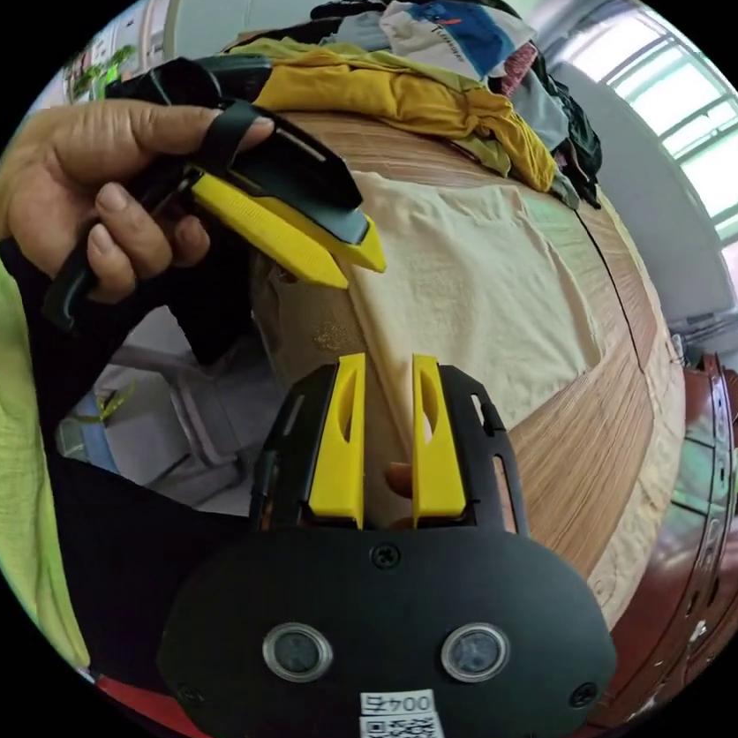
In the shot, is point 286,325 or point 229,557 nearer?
point 229,557

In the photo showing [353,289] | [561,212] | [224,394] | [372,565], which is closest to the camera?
[372,565]

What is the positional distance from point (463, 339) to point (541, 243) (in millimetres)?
308

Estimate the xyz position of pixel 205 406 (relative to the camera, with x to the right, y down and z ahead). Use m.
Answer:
(-0.571, 0.127, 0.752)

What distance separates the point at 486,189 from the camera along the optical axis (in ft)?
1.036

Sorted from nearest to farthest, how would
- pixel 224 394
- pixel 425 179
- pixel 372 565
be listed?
pixel 372 565, pixel 425 179, pixel 224 394

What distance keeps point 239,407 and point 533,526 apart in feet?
2.881

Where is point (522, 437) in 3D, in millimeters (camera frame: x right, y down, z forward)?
(201, 90, 280)

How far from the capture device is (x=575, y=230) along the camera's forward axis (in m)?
0.499

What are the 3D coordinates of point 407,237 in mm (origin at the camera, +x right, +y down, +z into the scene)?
(41, -144, 247)

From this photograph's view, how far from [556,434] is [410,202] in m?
0.388

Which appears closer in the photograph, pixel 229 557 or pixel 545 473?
pixel 229 557

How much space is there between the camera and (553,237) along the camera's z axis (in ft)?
1.424

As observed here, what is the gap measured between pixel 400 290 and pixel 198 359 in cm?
68.9

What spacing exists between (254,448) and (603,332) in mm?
1098

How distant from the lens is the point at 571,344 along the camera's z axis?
32.7 centimetres

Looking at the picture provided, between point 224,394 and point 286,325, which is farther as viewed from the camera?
point 224,394

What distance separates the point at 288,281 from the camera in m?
0.272

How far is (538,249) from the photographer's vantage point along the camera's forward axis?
34.9cm

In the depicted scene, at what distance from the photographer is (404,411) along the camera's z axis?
213mm

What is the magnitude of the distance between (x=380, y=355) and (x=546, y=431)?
0.283 m

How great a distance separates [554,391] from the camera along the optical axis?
0.296 m

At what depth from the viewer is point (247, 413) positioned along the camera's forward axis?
0.804 metres
